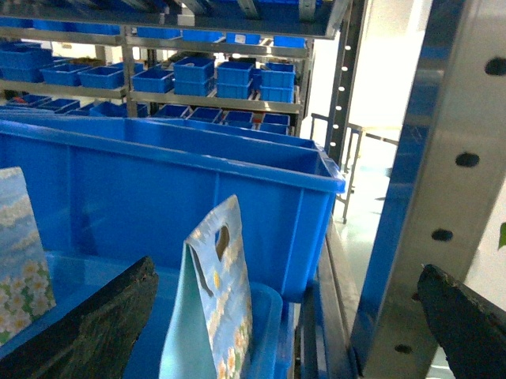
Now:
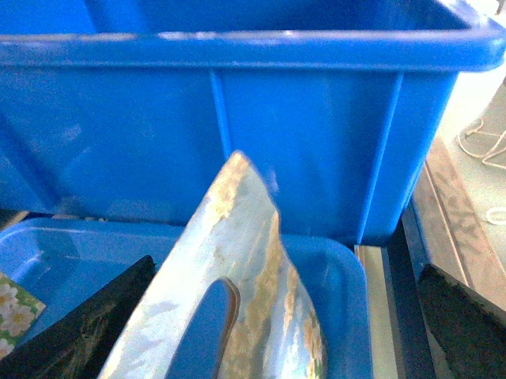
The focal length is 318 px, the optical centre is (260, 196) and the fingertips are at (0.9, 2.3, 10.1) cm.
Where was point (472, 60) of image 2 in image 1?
[332, 188]
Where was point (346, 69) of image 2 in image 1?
[279, 183]
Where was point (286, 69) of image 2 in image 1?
[252, 179]
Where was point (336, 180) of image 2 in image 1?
[271, 247]
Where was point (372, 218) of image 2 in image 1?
[290, 275]
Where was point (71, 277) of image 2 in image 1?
[71, 296]
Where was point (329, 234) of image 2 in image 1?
[264, 284]
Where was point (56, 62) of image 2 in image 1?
[128, 153]
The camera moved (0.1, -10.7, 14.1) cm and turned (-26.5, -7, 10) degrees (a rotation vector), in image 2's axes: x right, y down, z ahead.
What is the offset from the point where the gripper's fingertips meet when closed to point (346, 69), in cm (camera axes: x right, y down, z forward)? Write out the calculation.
In image 1: (279, 183)
Lens distortion: small
Corrected for the turn = (279, 183) rotated by (26.5, 7, -10) degrees = (307, 12)
Disparity in y = 12 - 69 = -57 px
Pixels from centre = 12 - 196 = -184 px
Depth = (focal length · move down - pixels from centre · move ahead) / disparity = (318 · (-10.7) - (-184) · 14.1) / (-57) = (-3402.6 - (-2594.4)) / (-57) = -808.2 / (-57) = 14.2 cm
Right of the camera = (x - centre x) · depth / focal length = (346 - 260) · 14.2 / 318 = 3.8 cm
Down from the camera = (y - centre y) · depth / focal length = (69 - 196) · 14.2 / 318 = -5.7 cm
From the fingertips = (right, down, depth) - fingertips = (3.8, -5.7, 14.2) - (0.9, 2.3, 10.1) = (2.9, -8.0, 4.1) cm
Would closing now pinch that exact spot? no
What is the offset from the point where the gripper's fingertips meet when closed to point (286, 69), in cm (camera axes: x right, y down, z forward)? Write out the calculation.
In image 1: (252, 179)
Lens distortion: small
Corrected for the turn = (252, 179) rotated by (26.5, 7, -10) degrees = (276, 14)
Disparity in y = 14 - 69 = -55 px
Pixels from centre = 14 - 196 = -182 px
Depth = (focal length · move down - pixels from centre · move ahead) / disparity = (318 · (-10.7) - (-182) · 14.1) / (-55) = (-3402.6 - (-2566.2)) / (-55) = -836.4 / (-55) = 15.2 cm
Right of the camera = (x - centre x) · depth / focal length = (286 - 260) · 15.2 / 318 = 1.2 cm
Down from the camera = (y - centre y) · depth / focal length = (69 - 196) · 15.2 / 318 = -6.1 cm
From the fingertips = (right, down, depth) - fingertips = (1.2, -6.1, 15.2) - (0.9, 2.3, 10.1) = (0.3, -8.4, 5.1) cm
Would closing now pinch that exact spot? no
